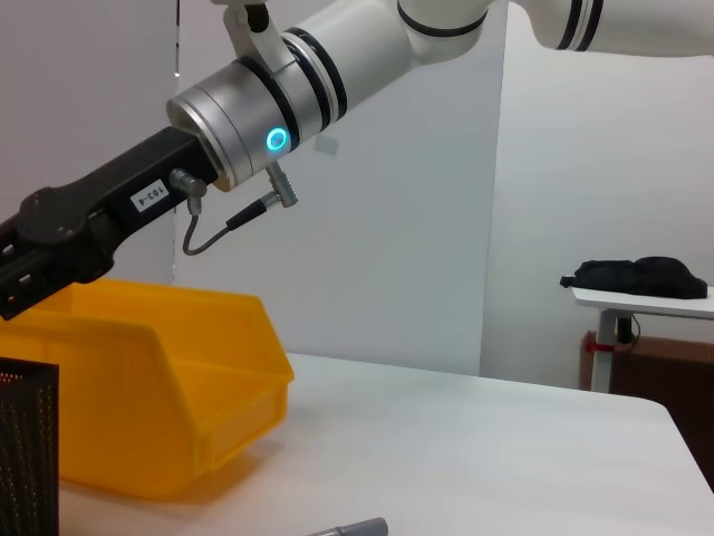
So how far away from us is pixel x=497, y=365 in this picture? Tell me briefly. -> That's 2.73 meters.
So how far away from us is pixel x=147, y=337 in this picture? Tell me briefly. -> That's 0.42 meters.
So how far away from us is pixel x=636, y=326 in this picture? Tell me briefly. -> That's 2.41 meters.
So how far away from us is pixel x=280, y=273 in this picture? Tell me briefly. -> That's 0.85 meters.
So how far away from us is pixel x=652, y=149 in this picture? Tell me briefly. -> That's 2.51 meters.
